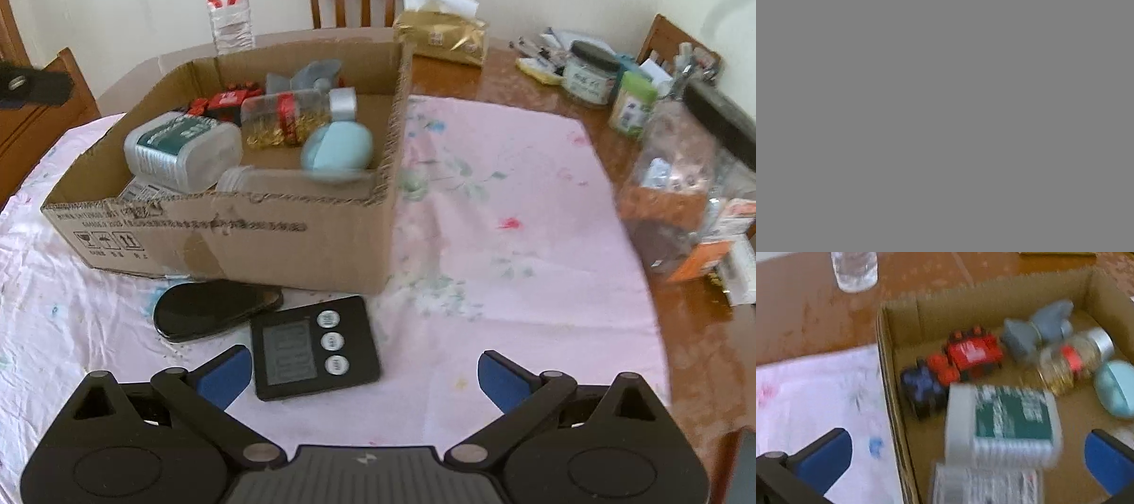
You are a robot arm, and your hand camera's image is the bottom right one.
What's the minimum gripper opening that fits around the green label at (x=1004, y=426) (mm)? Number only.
54
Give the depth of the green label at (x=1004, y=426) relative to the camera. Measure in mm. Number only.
247
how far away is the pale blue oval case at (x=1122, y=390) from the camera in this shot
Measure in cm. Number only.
30.1
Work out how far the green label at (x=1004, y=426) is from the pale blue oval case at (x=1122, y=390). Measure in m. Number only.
0.125
